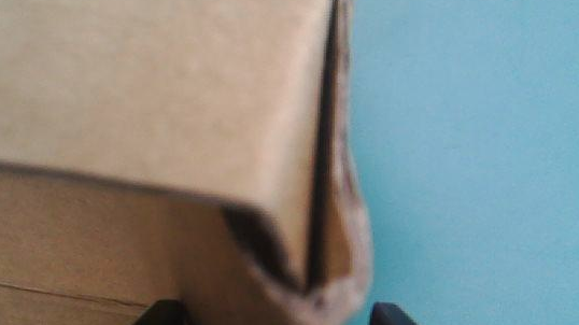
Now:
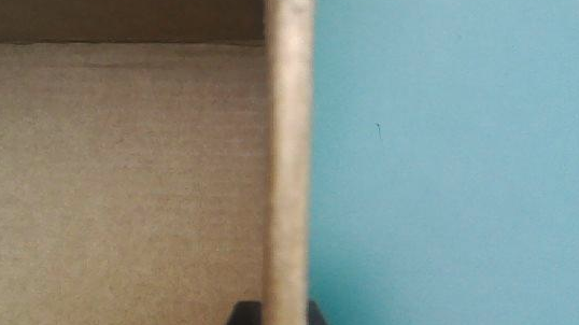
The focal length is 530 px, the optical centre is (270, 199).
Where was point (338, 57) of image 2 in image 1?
out of view
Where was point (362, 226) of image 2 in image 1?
[465, 176]
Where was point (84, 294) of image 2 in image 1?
out of view
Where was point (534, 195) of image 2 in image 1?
out of view
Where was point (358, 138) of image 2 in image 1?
[481, 20]
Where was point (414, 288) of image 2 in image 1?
[532, 282]
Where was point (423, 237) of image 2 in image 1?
[560, 205]
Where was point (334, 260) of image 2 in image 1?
[413, 227]
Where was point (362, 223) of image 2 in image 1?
[465, 171]
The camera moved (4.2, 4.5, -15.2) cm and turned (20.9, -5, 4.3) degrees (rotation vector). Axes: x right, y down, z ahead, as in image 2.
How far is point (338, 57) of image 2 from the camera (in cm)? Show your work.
In image 1: out of view, so can't triangulate
Depth by eye ≈ 40.2 cm
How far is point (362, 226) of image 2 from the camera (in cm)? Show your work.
In image 1: (465, 176)
Lens distortion: small
With the camera's turn undone = (465, 176) rotated by (-20.9, 5, -4.3) degrees = (536, 360)
Shift in x = 536 − 362 = 174 px
Pixels from centre = 536 − 270 = 266 px
Depth = (focal length × move right − pixels from centre × move ahead) / shift = (530 × 4.2 − 266 × (-15.2)) / 174 = (2226 − (-4043.2)) / 174 = 6269.2 / 174 = 36.0 cm
